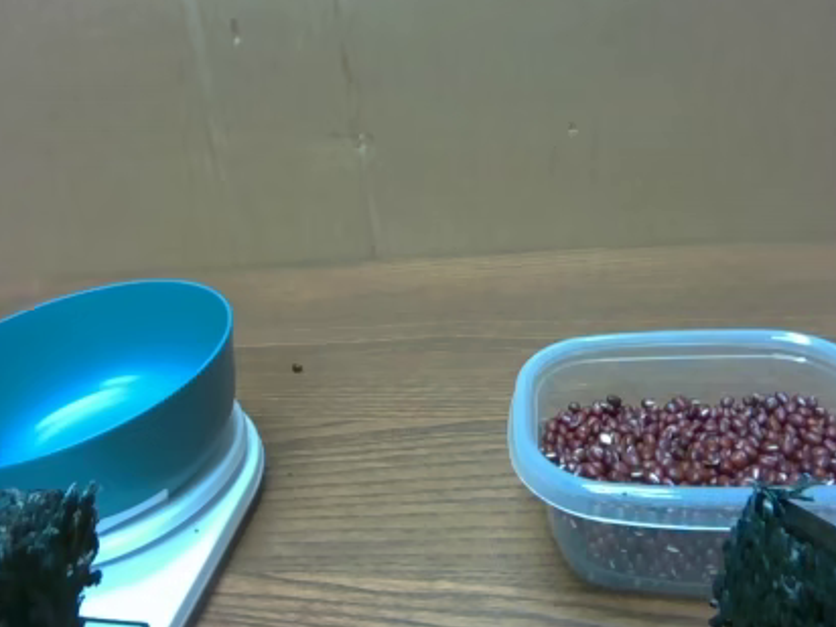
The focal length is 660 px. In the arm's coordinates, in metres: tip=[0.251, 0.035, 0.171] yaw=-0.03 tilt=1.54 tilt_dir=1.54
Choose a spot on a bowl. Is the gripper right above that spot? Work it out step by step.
Bowl: at (80, 396)
Going straight down, the gripper lands: below the picture
Error right in the picture: about -0.224 m
Error up in the picture: about 0.254 m
Picture right, in the arm's axes = (cos(yaw), sin(yaw)) = (cos(-0.03), sin(-0.03)) = (1.000, -0.030)
Picture up, in the arm's axes = (-sin(yaw), cos(yaw)) = (0.030, 1.000)
Move = error right * picture right + error up * picture up = -0.224 * (1.000, -0.030) + 0.254 * (0.030, 1.000) = (-0.216, 0.261) m
New position = tip + move = (0.251, 0.035) + (-0.216, 0.261) = (0.035, 0.296) m
Length of the move = sqrt((-0.216)^2 + 0.261^2) = 0.339 m
Lined up (within 0.02 m)? 0.339 >= 0.02, so no
